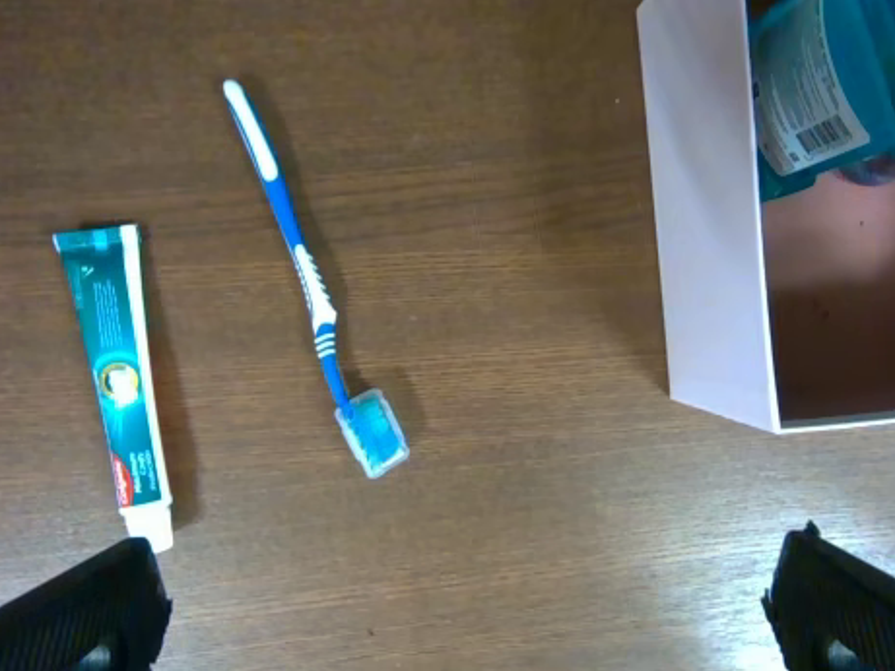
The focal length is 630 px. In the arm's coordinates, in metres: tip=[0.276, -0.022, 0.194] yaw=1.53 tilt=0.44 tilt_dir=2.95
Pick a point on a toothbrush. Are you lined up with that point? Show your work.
Toothbrush: at (365, 419)
Spot straight below the gripper: (439, 409)
Offset right in the picture ≈ -0.034 m
Offset up in the picture ≈ -0.003 m
Picture right, in the arm's axes = (cos(yaw), sin(yaw)) = (cos(1.53), sin(1.53)) = (0.041, 0.999)
Picture up, in the arm's axes = (-sin(yaw), cos(yaw)) = (-0.999, 0.041)
Move = offset right · picture right + offset up · picture up = -0.034 · (0.041, 0.999) + (-0.003) · (-0.999, 0.041) = (0.002, -0.034) m
Target = tip + move = (0.276, -0.022) + (0.002, -0.034) = (0.278, -0.056) m
Length of the move = √(0.002² + (-0.034)²) = 0.034 m
Lined up (within 0.02 m)? 0.034 ≥ 0.02, so no
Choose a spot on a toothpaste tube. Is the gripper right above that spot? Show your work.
Toothpaste tube: at (98, 251)
Spot straight below the gripper: (439, 409)
Offset right in the picture ≈ -0.151 m
Offset up in the picture ≈ 0.071 m
Picture right, in the arm's axes = (cos(yaw), sin(yaw)) = (cos(1.53), sin(1.53)) = (0.041, 0.999)
Picture up, in the arm's axes = (-sin(yaw), cos(yaw)) = (-0.999, 0.041)
Move = offset right · picture right + offset up · picture up = -0.151 · (0.041, 0.999) + 0.071 · (-0.999, 0.041) = (-0.077, -0.148) m
Target = tip + move = (0.276, -0.022) + (-0.077, -0.148) = (0.199, -0.170) m
Length of the move = √((-0.077)² + (-0.148)²) = 0.167 m
Lined up (within 0.02 m)? 0.167 ≥ 0.02, so no
